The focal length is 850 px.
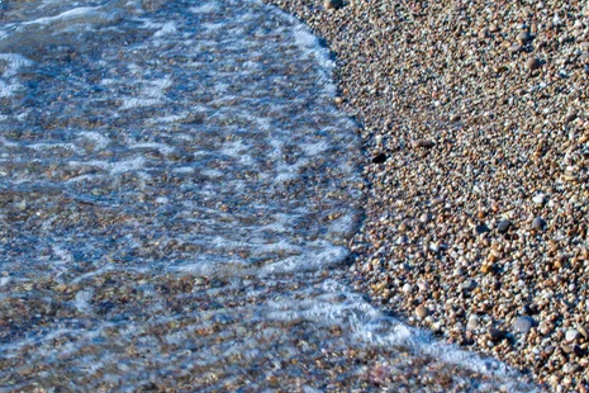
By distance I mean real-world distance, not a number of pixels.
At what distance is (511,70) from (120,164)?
2.53 metres

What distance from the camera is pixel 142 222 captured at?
15.8ft

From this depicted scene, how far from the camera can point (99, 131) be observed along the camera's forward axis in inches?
222

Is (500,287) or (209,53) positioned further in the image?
(209,53)

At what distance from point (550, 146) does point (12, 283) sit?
2.98m

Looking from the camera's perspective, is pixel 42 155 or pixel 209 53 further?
pixel 209 53

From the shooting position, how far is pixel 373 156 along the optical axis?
5.20m

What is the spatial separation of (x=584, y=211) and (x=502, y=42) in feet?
5.70

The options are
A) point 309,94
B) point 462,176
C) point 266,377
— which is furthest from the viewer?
point 309,94

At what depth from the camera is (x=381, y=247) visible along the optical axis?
452 centimetres

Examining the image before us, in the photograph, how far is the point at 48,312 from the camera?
418 cm

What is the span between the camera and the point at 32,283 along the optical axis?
172 inches

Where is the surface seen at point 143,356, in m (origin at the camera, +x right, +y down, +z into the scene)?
(-0.70, 0.74, 3.92)

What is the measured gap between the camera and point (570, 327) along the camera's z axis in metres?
3.78

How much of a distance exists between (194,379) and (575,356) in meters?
1.66

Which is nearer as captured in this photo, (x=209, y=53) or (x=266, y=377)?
(x=266, y=377)

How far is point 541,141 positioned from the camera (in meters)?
4.76

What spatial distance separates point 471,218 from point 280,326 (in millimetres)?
1192

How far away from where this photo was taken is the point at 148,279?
14.4 ft

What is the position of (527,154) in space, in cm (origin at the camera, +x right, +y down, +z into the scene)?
(129, -24, 474)

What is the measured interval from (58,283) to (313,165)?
5.67ft

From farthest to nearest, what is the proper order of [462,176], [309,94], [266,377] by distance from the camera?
[309,94] > [462,176] > [266,377]

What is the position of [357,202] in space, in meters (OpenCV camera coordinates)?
(0.36, 0.03, 4.88)
